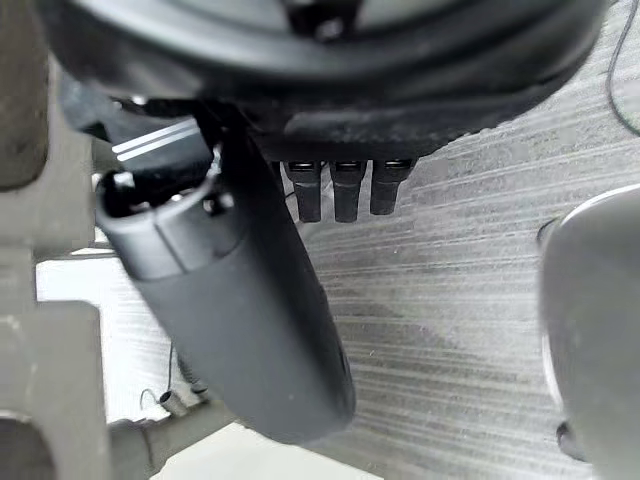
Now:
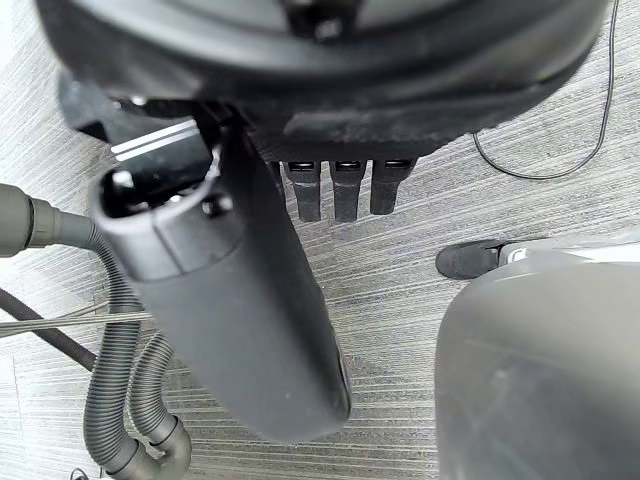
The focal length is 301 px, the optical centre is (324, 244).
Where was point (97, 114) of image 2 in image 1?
on the gripper
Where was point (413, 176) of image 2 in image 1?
[523, 135]
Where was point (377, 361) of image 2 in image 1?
[448, 334]
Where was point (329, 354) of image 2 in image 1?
on the gripper
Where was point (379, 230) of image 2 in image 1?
[471, 195]
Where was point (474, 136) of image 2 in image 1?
[609, 91]
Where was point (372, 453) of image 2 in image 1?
[430, 424]
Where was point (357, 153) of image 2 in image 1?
on the gripper
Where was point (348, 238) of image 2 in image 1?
[432, 202]
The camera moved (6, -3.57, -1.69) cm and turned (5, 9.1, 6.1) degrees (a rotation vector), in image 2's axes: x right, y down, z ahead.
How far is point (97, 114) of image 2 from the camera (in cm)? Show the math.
Match in image 1: it moves with the camera, so can't triangulate
Estimated depth ≈ 5.0 cm
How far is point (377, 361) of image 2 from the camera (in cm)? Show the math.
Match in image 1: (448, 334)
Lens distortion: small
Corrected for the turn = (448, 334) rotated by (-5, -9.1, -6.1) degrees = (408, 347)
Shift in x = 408 - 377 = 31 px
Pixels from centre = 408 - 324 = 84 px
Depth = (focal length · move right - pixels from centre · move ahead) / shift = (301 · 6 - 84 · (-1.69)) / 31 = (1806 - (-141.96)) / 31 = 1947.96 / 31 = 62.8 cm
